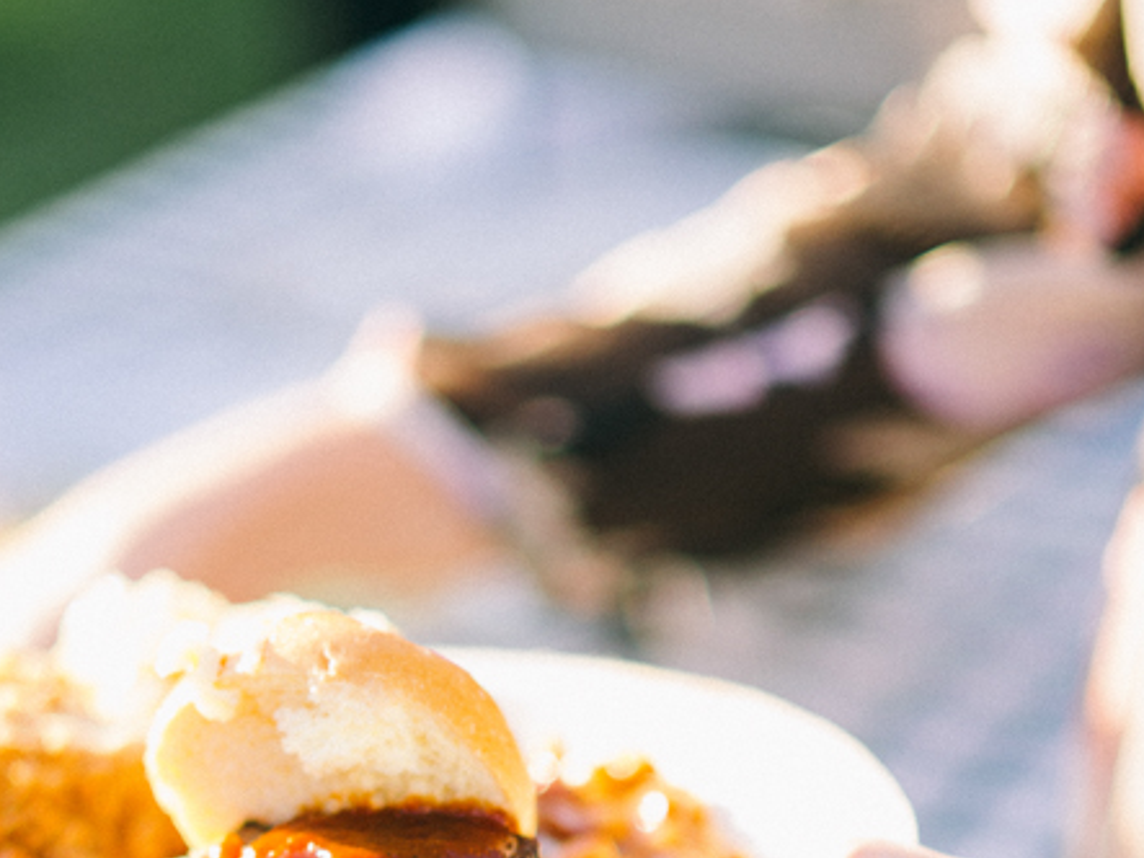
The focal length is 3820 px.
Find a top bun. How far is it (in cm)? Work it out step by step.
Location: (331, 732)
Edge pixels: (148, 740), (510, 732)
Span in pixels = √((510 − 148)² + (740 − 732)²) = 362 px
Real span ≈ 6.9 cm
Depth = focal length × real span / span in pixels = 3820 × 6.9 / 362 = 72.8 cm
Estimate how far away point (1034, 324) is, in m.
1.026
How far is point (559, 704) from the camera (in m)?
0.830
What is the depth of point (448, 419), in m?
1.022
